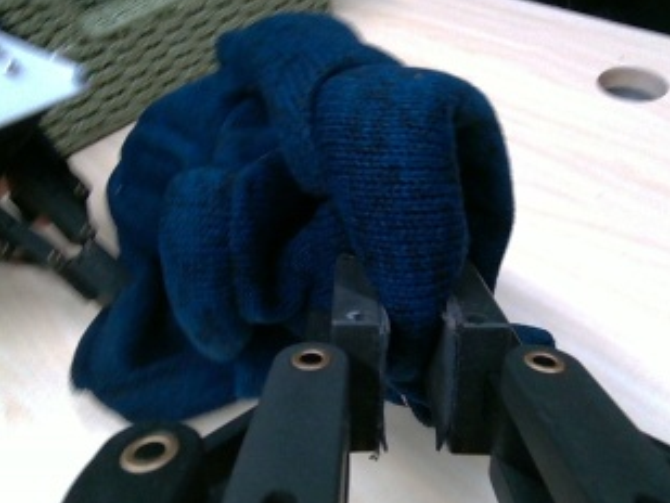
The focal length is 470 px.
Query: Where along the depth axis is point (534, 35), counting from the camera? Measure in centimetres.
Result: The camera is 39.4cm from point (534, 35).
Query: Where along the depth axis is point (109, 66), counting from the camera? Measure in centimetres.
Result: The camera is 37.1cm from point (109, 66).
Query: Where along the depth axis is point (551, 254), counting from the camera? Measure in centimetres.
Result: The camera is 25.4cm from point (551, 254).
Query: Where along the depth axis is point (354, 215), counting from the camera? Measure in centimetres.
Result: The camera is 8.4cm from point (354, 215).
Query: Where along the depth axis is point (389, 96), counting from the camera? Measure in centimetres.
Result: The camera is 8.1cm from point (389, 96).
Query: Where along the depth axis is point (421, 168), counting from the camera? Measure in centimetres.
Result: The camera is 7.9cm from point (421, 168).
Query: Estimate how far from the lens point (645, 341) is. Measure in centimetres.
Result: I'd say 21.7cm.
